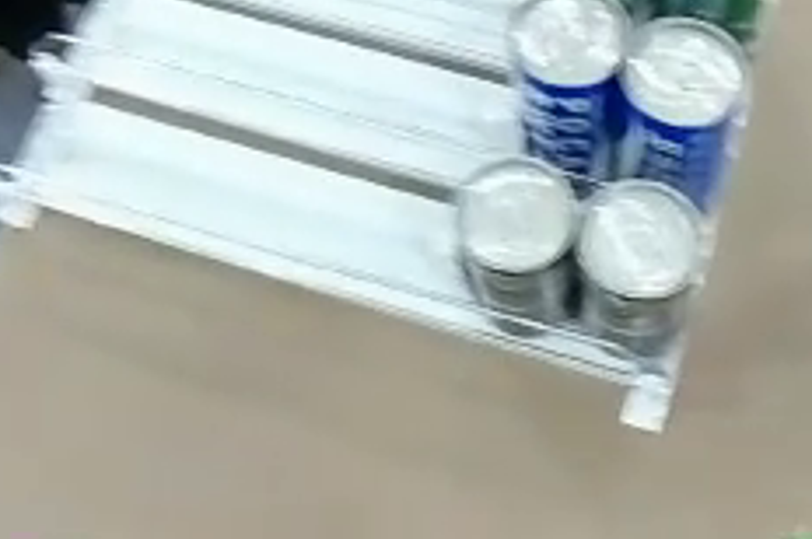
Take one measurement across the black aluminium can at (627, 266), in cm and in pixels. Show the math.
Physical size: about 4.9 cm
Edges: (579, 266), (698, 266)
Apparent size = 698 - 579 = 119 px
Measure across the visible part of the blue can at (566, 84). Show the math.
Physical size: about 4.3 cm
Edges: (516, 84), (617, 84)
Apparent size = 617 - 516 = 101 px
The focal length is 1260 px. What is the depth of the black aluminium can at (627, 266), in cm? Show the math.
Distance from the camera = focal length * physical size / apparent size = 1260 * 4.9 / 119 = 51.9 cm
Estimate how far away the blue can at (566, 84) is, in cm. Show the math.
Distance from the camera = focal length * physical size / apparent size = 1260 * 4.3 / 101 = 53.6 cm
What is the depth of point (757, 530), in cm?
58.5
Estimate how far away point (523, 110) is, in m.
0.572
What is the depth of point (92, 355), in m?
0.654
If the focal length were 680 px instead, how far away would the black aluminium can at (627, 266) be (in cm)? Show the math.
Distance from the camera = focal length * physical size / apparent size = 680 * 4.9 / 119 = 28.0 cm
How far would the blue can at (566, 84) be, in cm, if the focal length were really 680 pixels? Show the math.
Distance from the camera = focal length * physical size / apparent size = 680 * 4.3 / 101 = 29.0 cm
